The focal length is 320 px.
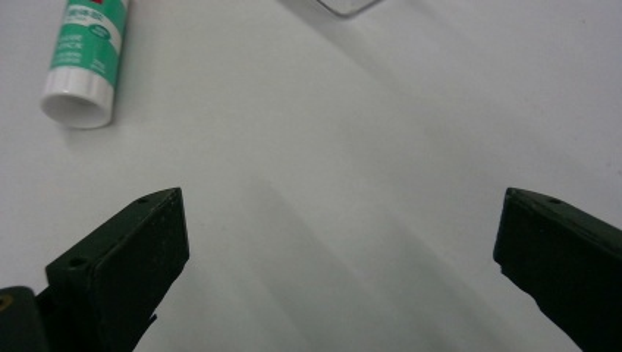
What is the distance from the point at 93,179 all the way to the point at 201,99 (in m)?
0.061

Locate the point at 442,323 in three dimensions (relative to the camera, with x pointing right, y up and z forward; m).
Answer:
(0.048, -0.054, 0.116)

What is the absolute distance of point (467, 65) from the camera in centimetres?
17.3

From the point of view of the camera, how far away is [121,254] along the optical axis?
62 millimetres

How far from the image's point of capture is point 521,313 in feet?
0.388

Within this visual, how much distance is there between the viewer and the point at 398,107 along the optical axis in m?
0.159

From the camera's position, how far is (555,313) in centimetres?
7.1

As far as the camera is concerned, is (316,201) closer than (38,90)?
Yes

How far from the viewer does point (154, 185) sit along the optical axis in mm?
138

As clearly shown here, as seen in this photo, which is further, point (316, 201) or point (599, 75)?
point (599, 75)

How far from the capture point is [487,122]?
6.17 inches

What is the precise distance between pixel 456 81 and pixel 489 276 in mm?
100

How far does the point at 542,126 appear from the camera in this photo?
15.7 centimetres

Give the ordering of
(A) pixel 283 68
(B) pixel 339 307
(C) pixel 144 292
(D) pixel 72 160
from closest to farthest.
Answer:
(C) pixel 144 292 → (B) pixel 339 307 → (D) pixel 72 160 → (A) pixel 283 68

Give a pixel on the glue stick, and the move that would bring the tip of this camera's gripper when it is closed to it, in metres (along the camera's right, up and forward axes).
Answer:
(84, 56), offset (-0.108, 0.059, 0.026)

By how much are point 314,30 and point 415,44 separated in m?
0.058

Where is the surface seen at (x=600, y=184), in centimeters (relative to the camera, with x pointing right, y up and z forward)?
(13.1, -0.4, 14.3)

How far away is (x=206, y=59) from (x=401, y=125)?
0.108 meters
